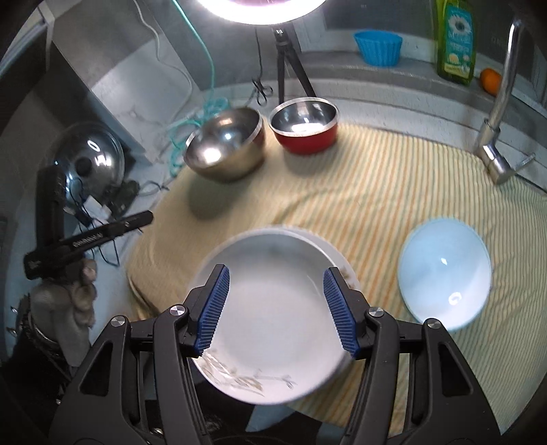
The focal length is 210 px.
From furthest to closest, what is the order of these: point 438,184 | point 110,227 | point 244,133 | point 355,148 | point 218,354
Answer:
point 244,133
point 355,148
point 438,184
point 218,354
point 110,227

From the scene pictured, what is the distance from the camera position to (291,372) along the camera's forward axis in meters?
0.165

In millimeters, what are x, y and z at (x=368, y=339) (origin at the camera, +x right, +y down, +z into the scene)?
(35, 46, 64)

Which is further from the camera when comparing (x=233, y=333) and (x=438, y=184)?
(x=438, y=184)

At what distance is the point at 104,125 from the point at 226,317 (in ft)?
2.323

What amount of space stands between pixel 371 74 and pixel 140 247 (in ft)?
1.988

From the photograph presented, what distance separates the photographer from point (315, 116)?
328 millimetres

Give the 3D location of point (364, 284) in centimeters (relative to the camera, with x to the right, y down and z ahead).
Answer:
(10.1, 7.6, 21.4)

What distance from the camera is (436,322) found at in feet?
0.198

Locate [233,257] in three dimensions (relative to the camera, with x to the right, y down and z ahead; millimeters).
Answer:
(-48, 47, 240)

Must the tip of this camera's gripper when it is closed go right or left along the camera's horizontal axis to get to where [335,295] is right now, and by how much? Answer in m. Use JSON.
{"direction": "right", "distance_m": 0.029}

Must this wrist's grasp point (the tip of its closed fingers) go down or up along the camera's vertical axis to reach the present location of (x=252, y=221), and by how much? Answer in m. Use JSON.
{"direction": "up", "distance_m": 0.029}

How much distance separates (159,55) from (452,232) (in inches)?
31.15

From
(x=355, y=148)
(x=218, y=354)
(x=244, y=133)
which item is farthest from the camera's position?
(x=244, y=133)

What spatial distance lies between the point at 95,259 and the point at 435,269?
0.767 metres

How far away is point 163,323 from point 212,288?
3.2 centimetres

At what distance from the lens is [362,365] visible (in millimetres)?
171

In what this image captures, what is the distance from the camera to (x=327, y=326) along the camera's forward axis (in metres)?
0.189

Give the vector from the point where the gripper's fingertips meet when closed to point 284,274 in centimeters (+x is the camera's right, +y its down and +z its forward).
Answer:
(1.0, 3.0, 10.9)

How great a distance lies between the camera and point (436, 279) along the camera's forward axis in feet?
0.583

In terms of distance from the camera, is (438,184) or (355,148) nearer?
(438,184)

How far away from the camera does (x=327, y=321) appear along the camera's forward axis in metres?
0.192

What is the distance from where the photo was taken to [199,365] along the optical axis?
0.570 feet

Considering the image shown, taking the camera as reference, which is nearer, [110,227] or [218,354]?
[110,227]

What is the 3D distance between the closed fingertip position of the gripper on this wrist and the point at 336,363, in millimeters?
113

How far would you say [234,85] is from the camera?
54.7cm

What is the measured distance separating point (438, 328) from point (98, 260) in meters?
0.705
